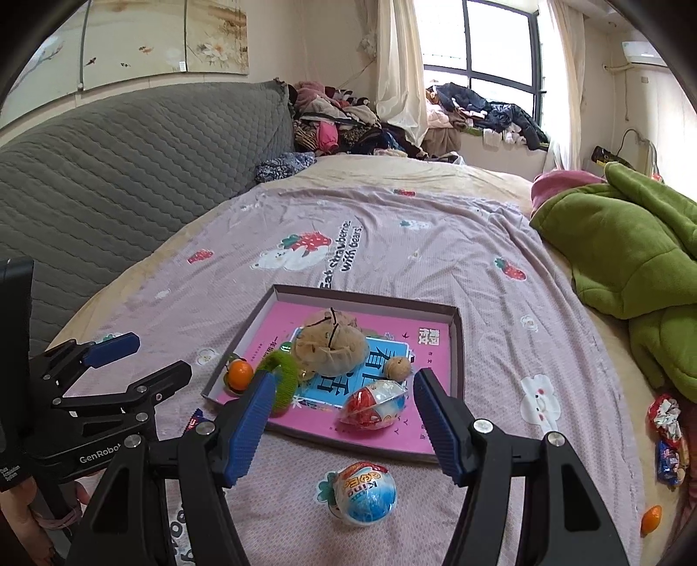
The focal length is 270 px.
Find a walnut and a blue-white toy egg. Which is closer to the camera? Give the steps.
Walnut: at (399, 368), depth ≈ 30.4 cm
Blue-white toy egg: at (364, 492), depth ≈ 17.4 cm
Depths: 17.4 < 30.4
Answer: blue-white toy egg
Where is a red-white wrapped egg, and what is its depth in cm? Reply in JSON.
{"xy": [373, 406], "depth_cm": 24.7}
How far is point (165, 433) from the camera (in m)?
0.26
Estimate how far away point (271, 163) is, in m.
1.17
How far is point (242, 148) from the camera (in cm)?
104.5
